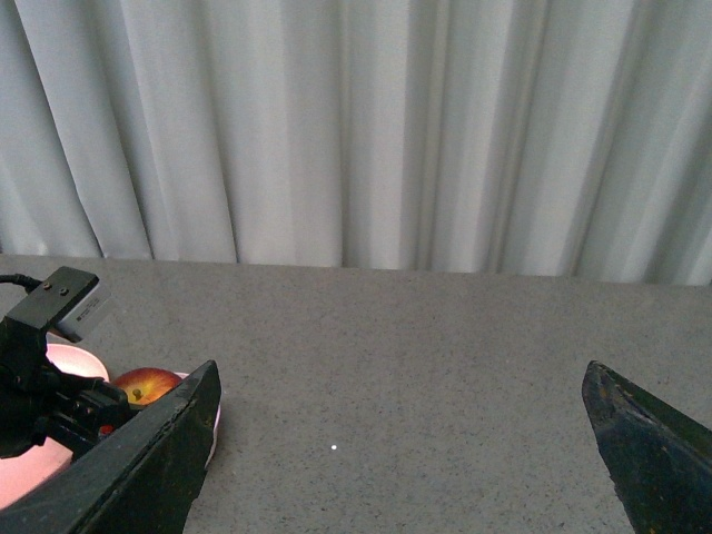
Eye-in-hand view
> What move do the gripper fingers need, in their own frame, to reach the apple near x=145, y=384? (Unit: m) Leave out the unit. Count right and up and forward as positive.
(-0.191, -0.204, 0.204)
